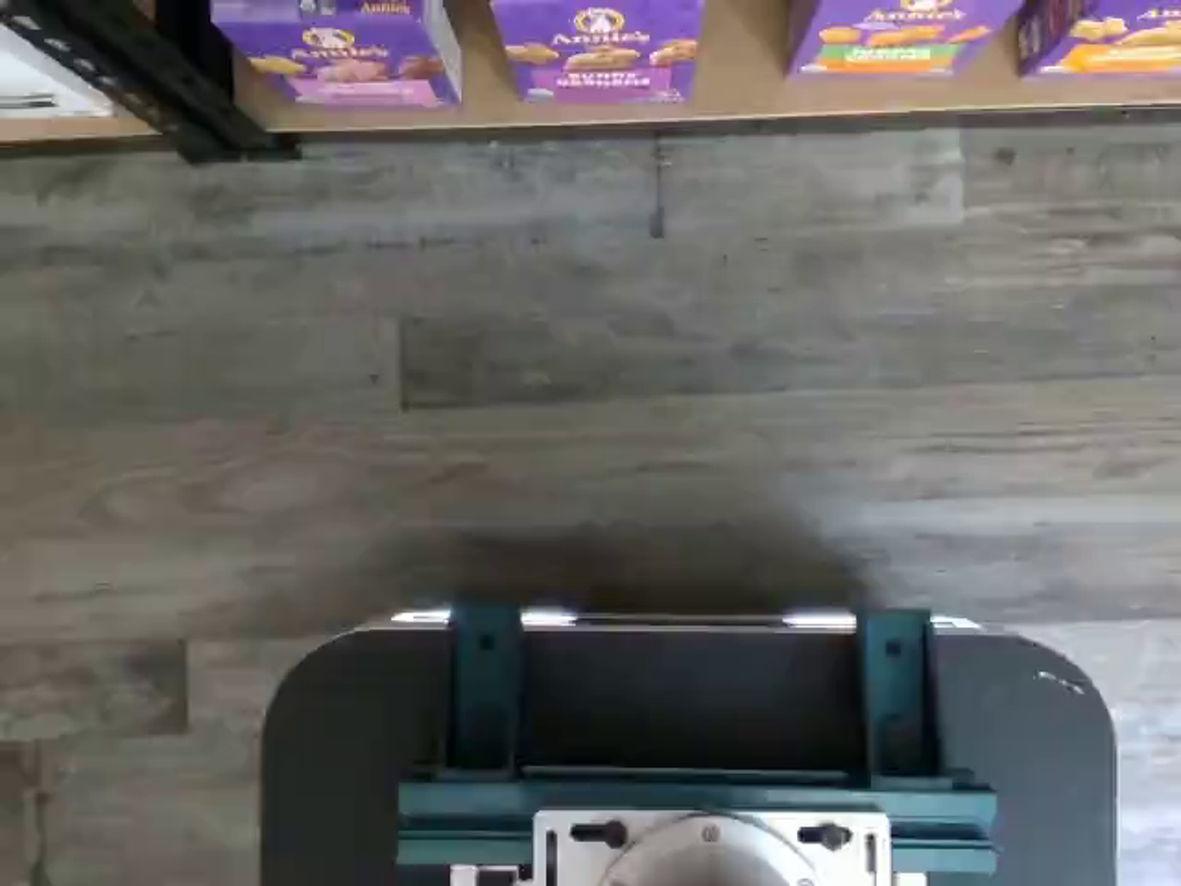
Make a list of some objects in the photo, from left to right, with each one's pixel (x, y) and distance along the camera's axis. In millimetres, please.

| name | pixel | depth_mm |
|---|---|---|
| purple snack box | [322, 52] | 781 |
| purple snack box | [558, 50] | 803 |

